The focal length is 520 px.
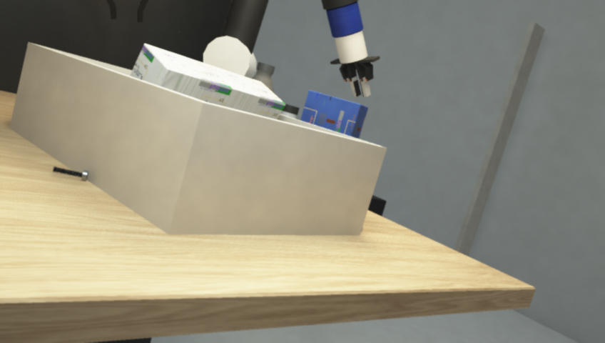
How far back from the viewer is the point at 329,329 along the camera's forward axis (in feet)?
6.727

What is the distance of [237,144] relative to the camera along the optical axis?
0.486 m

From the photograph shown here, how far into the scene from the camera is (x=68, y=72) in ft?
2.014

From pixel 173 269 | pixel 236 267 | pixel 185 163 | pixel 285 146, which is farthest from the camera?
pixel 285 146

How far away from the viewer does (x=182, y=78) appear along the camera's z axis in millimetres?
616

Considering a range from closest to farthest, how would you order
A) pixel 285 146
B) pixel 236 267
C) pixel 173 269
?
pixel 173 269 → pixel 236 267 → pixel 285 146

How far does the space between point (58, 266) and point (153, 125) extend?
0.621 feet

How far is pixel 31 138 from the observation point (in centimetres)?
66.4

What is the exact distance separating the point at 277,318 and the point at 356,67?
29.92 inches

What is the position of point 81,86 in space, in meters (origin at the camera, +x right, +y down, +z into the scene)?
(-0.250, -0.097, 0.590)

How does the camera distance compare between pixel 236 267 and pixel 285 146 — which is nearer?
pixel 236 267

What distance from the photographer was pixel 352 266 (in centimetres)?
53.0

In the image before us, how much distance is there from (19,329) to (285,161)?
307 mm

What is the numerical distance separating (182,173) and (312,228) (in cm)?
20.2

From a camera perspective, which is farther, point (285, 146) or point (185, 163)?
point (285, 146)

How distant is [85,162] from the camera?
22.29 inches

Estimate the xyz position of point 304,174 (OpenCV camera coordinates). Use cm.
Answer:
(0.2, 0.3, 56.8)

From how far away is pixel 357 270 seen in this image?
0.520 meters

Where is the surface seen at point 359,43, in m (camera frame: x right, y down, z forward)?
(0.114, -0.256, 1.048)

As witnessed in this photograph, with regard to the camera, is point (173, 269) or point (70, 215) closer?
point (173, 269)

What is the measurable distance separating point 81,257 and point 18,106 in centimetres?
44.3

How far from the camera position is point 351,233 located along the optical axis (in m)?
0.669

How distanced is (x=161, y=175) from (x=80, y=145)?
16.2 centimetres
